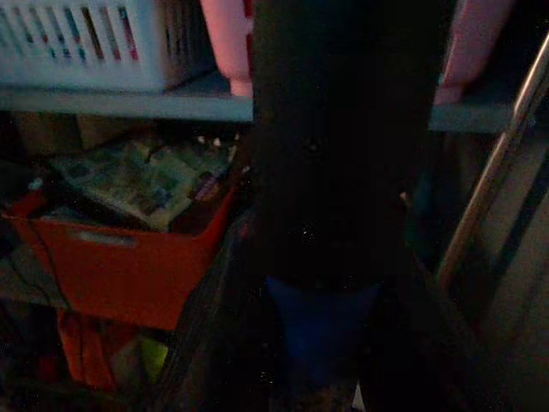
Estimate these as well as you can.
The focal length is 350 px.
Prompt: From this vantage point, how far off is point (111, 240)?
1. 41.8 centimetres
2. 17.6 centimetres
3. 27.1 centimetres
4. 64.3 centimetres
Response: 1

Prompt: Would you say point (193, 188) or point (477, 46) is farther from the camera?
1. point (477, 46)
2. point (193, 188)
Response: 2

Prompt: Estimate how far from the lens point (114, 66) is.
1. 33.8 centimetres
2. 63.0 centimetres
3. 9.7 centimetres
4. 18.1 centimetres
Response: 1

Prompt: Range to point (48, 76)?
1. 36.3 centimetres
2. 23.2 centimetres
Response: 1

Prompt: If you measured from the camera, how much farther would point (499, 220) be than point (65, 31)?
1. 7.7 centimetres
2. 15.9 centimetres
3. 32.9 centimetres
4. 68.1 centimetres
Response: 1

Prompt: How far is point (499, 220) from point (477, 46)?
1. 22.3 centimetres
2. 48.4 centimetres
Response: 1

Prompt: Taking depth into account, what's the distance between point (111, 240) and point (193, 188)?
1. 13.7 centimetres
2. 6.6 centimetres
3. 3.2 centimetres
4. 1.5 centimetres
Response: 1

